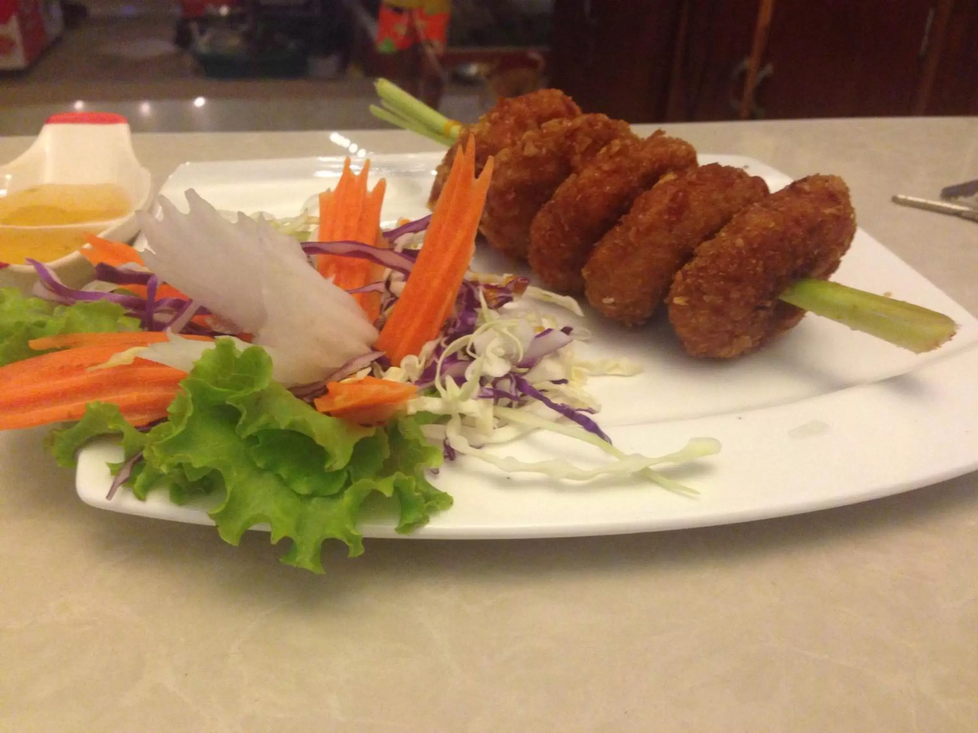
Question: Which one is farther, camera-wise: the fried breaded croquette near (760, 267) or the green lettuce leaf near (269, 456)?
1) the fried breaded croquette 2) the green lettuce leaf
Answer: 1)

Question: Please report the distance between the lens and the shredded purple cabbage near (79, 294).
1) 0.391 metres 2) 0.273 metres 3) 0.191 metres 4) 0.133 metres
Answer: 2)

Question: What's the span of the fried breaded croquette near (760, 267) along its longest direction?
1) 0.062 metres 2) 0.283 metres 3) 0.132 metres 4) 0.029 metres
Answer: 1)

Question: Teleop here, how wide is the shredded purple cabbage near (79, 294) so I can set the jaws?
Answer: 0.004 metres

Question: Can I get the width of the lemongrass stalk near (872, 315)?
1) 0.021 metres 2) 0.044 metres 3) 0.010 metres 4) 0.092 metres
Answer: 3)

